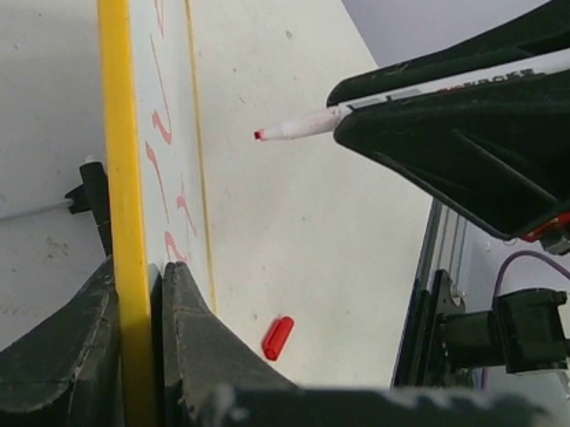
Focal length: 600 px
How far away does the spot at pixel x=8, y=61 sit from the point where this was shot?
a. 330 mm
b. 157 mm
a

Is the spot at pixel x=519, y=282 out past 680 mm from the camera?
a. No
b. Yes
b

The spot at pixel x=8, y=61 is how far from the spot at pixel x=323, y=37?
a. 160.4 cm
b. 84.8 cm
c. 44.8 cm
c

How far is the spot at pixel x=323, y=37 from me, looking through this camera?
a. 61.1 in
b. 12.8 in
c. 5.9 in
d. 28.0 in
d

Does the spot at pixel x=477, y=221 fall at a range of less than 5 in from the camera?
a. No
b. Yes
a

